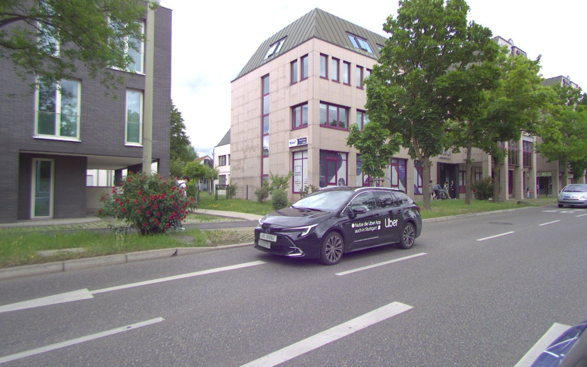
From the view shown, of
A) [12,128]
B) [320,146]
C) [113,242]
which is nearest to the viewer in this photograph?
[113,242]

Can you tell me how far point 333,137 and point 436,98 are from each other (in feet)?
25.7

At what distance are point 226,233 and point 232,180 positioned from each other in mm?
19629

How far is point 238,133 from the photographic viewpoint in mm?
31838

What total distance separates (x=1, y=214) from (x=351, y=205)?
14.1 metres

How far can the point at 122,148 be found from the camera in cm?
1602

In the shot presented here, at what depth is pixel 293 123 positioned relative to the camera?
25.8 metres

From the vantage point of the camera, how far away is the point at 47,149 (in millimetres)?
14179

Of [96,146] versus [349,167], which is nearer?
[96,146]

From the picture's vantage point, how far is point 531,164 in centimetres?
3853

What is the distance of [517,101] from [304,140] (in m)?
13.1

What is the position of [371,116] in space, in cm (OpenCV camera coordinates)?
(338, -278, 1511)

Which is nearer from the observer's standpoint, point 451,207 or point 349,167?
point 451,207

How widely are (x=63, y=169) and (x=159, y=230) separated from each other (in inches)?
409

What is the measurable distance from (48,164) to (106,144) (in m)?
2.88

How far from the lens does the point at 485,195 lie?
2994 centimetres

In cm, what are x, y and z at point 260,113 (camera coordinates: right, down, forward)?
(-278, -568, 2893)

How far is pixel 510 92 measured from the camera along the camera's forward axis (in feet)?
71.8

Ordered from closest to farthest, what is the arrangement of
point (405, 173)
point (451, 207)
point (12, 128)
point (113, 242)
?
point (113, 242)
point (12, 128)
point (451, 207)
point (405, 173)

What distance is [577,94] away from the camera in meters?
40.8

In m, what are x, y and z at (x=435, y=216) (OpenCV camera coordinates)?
(5.89, 1.33, 14.70)

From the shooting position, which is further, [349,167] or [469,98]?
[349,167]

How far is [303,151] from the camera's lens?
2493 cm
